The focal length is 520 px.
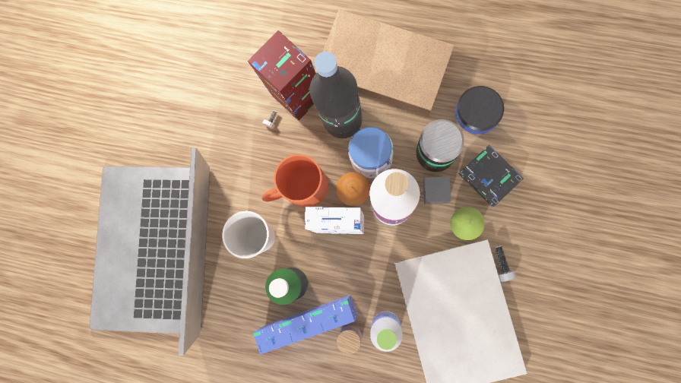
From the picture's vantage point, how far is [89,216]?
1021mm

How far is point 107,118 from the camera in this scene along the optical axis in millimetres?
1043

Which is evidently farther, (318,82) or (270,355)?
(270,355)

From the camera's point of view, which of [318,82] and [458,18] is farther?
[458,18]

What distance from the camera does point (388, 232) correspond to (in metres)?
0.969

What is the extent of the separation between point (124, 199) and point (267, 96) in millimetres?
344

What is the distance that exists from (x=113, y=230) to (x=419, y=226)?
58.7 centimetres

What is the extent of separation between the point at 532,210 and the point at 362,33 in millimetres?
457

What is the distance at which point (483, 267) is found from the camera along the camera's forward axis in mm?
928

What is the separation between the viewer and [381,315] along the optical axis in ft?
2.923

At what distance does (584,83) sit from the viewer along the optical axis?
0.973 metres

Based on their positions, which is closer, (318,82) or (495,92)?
(318,82)

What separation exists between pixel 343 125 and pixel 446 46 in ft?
0.834

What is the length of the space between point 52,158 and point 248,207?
415 mm

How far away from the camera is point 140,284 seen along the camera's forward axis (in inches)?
38.70

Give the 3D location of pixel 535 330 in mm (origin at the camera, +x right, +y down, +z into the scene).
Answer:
(348, 249, 927)

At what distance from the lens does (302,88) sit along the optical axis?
895 mm

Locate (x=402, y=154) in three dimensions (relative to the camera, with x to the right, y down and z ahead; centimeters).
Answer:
(11.8, -7.0, 98.5)

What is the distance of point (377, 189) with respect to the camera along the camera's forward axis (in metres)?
0.766

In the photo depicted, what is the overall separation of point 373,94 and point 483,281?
0.398 meters

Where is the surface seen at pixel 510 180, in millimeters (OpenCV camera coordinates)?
(306, -20, 936)
